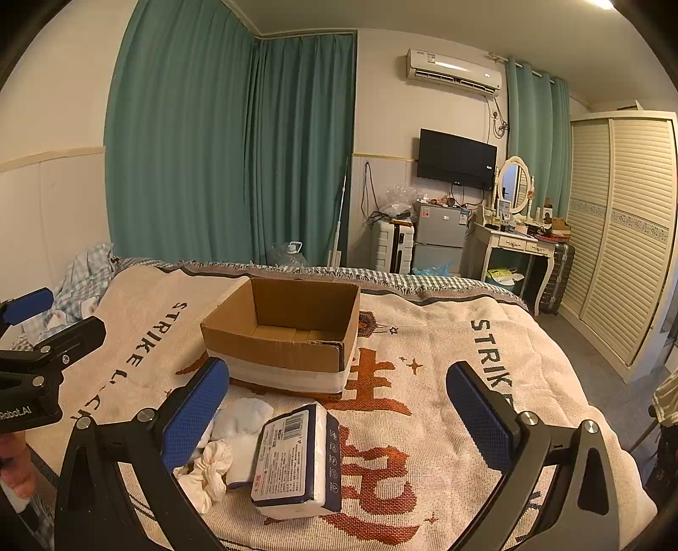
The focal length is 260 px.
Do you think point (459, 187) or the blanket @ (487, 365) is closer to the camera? the blanket @ (487, 365)
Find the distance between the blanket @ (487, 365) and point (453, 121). About 7.3 ft, straight-line.
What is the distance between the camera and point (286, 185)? Looks like 7.3 ft.
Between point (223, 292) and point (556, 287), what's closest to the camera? That would be point (223, 292).
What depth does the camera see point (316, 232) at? About 7.7 ft.
